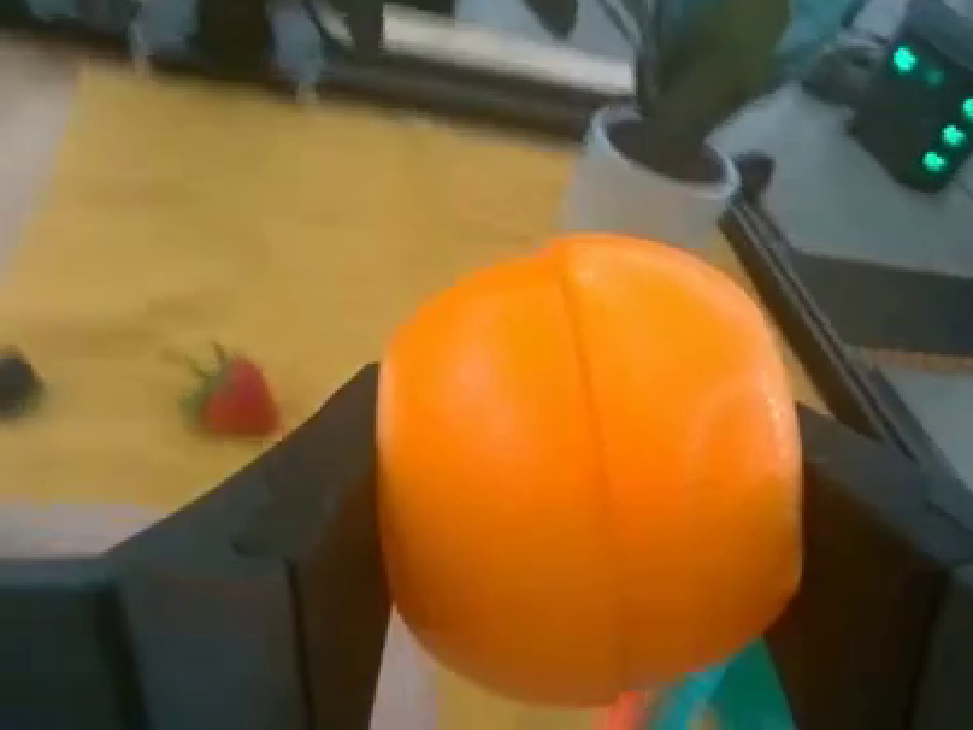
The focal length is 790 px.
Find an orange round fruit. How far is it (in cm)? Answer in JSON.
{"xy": [588, 468], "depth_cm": 7.5}
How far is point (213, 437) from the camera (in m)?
0.322
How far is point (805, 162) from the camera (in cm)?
310.6
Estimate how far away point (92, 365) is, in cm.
33.3
